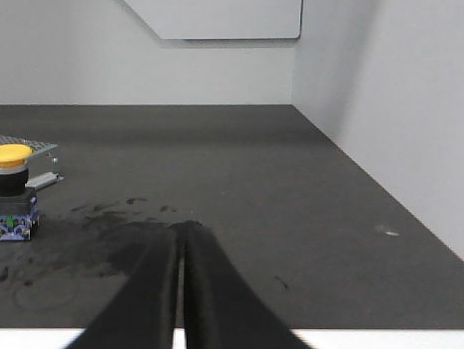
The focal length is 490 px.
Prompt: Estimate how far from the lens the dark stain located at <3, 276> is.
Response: 368 millimetres

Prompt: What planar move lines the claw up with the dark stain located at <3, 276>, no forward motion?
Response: left 128 millimetres / down 154 millimetres

